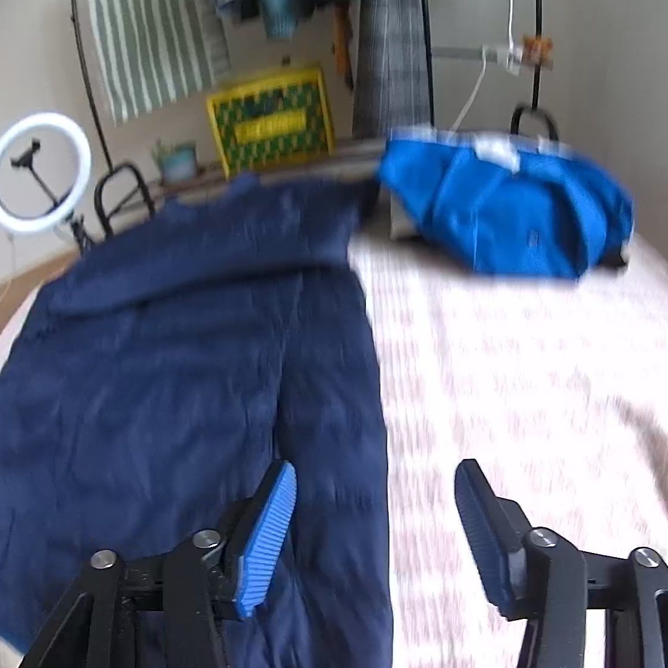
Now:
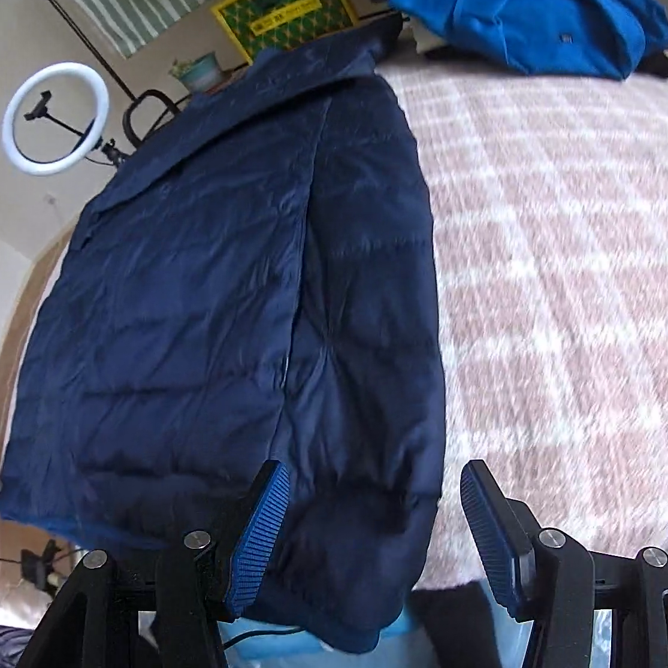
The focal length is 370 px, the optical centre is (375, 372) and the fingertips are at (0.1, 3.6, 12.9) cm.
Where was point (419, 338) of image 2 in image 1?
[376, 591]
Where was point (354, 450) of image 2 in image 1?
[321, 663]
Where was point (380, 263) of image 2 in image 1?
[345, 519]
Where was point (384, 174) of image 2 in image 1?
[350, 408]
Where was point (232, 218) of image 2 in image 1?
[200, 403]
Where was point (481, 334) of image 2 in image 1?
[420, 576]
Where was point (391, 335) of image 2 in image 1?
[353, 585]
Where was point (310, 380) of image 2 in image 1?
[281, 600]
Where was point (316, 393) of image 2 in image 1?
[286, 612]
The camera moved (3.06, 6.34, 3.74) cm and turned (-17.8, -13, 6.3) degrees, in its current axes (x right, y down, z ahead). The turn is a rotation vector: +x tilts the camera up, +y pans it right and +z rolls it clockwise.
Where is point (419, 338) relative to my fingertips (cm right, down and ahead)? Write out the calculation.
In image 1: (376, 591)
Lens distortion: too large to triangulate
Estimated depth ≈ 13.7 cm
Right of the camera = (x − centre x) × depth / focal length = (419 − 375) × 13.7 / 370 = 1.6 cm
Down from the camera = (y − centre y) × depth / focal length = (338 − 372) × 13.7 / 370 = -1.3 cm
From the fingertips = (right, down, depth) − fingertips = (1.6, -1.3, 13.7) − (0.1, 3.6, 12.9) = (1.5, -4.9, 0.8) cm
Between the fingers? no
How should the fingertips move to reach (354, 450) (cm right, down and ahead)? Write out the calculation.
In image 1: (321, 663)
Lens distortion: too large to triangulate
Estimated depth ≈ 14.0 cm
Right of the camera = (x − centre x) × depth / focal length = (354 − 375) × 14.0 / 370 = -0.8 cm
Down from the camera = (y − centre y) × depth / focal length = (450 − 372) × 14.0 / 370 = 3.0 cm
From the fingertips = (right, down, depth) − fingertips = (-0.8, 3.0, 14.0) − (0.1, 3.6, 12.9) = (-0.9, -0.6, 1.1) cm
Between the fingers? maybe
